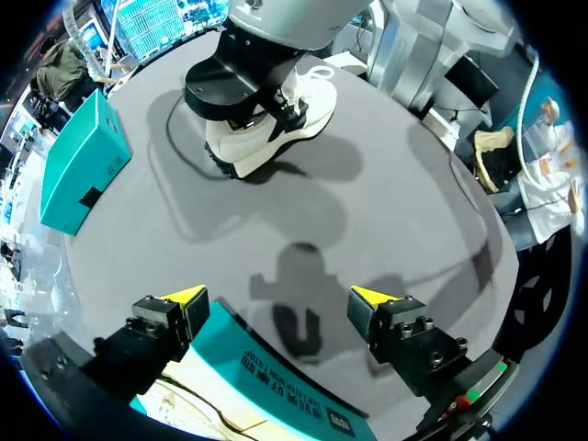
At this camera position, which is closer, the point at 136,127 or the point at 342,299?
the point at 342,299

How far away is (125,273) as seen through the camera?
272 millimetres

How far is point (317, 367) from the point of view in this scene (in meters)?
0.237

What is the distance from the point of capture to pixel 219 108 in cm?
14.0

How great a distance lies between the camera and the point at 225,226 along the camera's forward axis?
30.2 centimetres

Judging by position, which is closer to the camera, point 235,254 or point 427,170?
point 235,254

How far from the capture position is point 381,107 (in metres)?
0.385

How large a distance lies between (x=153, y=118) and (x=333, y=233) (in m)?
0.540

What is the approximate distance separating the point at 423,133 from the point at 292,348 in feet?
1.783

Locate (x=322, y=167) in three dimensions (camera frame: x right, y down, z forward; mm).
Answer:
(60, -93, 332)

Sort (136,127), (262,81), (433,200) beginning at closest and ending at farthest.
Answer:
(262,81) → (433,200) → (136,127)

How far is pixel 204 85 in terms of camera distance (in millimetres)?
133

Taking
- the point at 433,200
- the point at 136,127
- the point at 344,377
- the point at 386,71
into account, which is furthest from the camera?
the point at 386,71

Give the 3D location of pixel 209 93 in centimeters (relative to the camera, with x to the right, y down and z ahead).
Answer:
(-6.9, -11.1, 13.4)

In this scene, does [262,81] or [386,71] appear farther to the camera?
[386,71]

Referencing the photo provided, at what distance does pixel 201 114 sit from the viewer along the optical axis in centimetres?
14.6

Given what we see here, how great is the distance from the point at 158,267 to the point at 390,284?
1.291 ft

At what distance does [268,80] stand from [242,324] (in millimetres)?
315

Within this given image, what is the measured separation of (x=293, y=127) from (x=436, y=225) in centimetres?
33.1

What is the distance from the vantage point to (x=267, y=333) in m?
0.254

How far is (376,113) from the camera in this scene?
0.378 metres

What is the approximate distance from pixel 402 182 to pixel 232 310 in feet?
1.236

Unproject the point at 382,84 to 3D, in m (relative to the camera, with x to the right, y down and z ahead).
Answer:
(0.396, -0.569, 0.594)
